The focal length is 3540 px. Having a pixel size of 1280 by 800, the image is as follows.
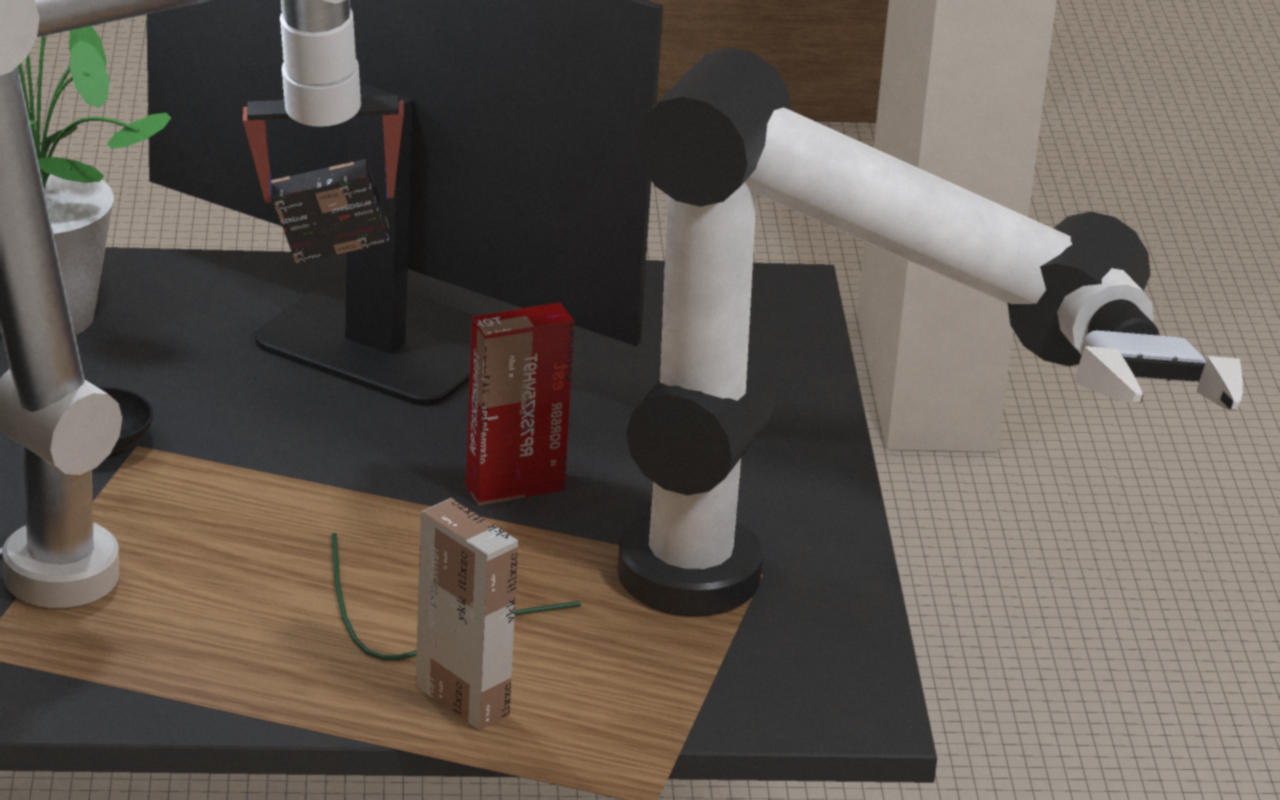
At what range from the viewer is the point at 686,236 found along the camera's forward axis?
2984mm

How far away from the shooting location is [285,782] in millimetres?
4025

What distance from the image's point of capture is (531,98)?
10.815 feet

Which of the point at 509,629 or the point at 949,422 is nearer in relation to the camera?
the point at 509,629

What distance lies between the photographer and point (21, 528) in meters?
3.14

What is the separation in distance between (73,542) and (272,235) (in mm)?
2069

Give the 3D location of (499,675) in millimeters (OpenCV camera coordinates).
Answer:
(-118, 231, 2969)

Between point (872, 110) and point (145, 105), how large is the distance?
1.13 metres

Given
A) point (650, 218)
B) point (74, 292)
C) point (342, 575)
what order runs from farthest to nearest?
point (650, 218) → point (74, 292) → point (342, 575)

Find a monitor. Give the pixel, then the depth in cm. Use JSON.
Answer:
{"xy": [472, 172], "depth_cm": 337.0}

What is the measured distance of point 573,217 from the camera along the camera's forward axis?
3.33m

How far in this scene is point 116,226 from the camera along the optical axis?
5.12m

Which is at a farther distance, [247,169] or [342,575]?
[247,169]

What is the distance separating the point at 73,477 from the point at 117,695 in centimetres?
19.8

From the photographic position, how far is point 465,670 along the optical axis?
116.83 inches

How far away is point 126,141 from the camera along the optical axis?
331.3 centimetres

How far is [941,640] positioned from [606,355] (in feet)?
3.18

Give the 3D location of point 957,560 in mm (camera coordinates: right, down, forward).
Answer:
(403, 204, 4497)
